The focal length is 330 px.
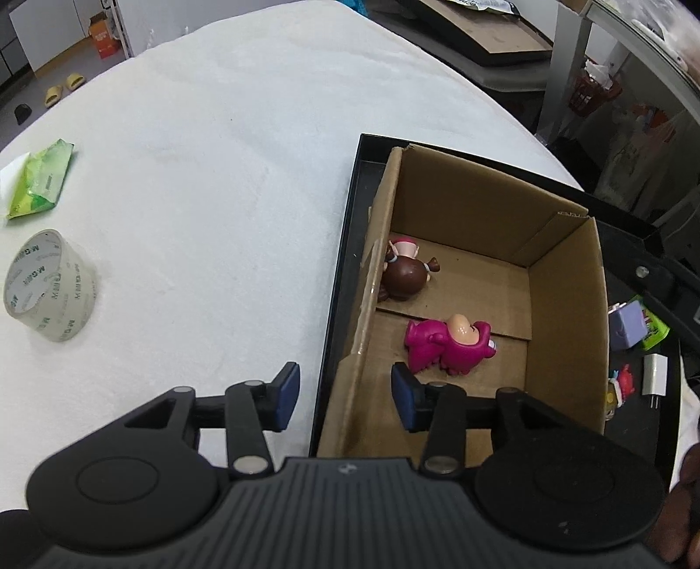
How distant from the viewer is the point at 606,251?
0.276m

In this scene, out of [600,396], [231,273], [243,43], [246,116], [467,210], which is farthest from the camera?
[243,43]

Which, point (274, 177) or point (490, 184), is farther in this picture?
point (274, 177)

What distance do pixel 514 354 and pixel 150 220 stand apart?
32.4 cm

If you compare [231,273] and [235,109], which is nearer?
[231,273]

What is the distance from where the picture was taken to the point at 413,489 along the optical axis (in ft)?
0.172

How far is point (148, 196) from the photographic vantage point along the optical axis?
0.255 meters

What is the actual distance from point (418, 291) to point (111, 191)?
1.008ft

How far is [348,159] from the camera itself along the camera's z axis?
284mm

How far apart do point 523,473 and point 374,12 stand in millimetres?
762

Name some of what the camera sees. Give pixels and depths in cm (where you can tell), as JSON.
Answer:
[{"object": "white table", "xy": [210, 153], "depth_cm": 27.7}, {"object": "pale purple block", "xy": [627, 326]}, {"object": "brown-haired doll figurine", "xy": [404, 272], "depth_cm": 20.7}, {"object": "red toy", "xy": [623, 379]}, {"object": "magenta bear-suit figurine", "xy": [450, 344], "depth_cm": 20.0}, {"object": "small white plug", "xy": [653, 377]}]

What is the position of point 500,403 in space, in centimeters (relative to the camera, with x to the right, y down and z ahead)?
(4.6, 3.3, 8.6)

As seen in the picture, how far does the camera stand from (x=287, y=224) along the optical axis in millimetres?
253

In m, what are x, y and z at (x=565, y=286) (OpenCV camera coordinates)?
(0.158, -0.004, 0.197)

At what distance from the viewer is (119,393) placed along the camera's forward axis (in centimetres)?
19.1

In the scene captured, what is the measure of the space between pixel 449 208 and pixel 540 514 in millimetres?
198

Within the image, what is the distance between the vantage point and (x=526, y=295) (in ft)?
0.787

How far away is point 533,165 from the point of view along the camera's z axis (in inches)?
12.07
